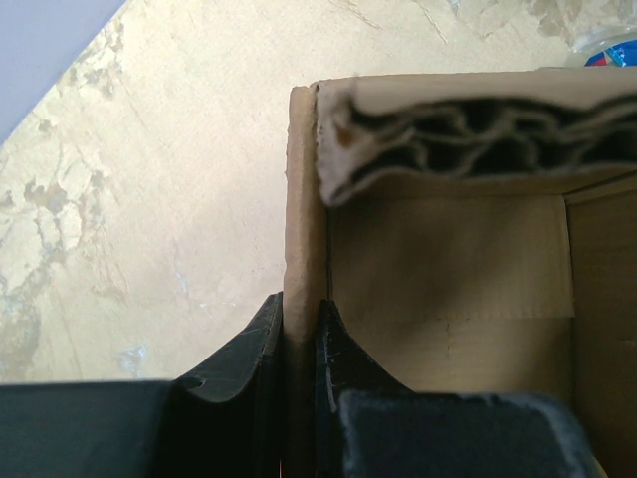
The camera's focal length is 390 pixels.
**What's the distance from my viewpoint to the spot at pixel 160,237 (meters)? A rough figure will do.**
The camera is 0.35m from the spot at pixel 160,237.

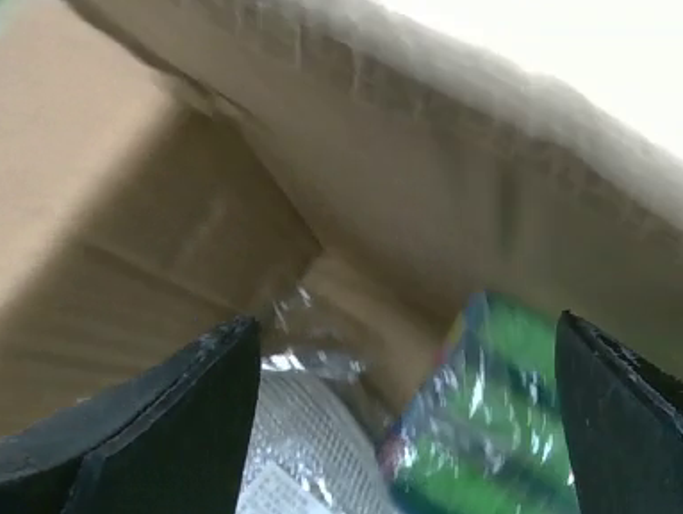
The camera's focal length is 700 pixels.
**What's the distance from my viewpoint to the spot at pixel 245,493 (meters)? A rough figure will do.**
The camera is 0.33m from the spot at pixel 245,493.

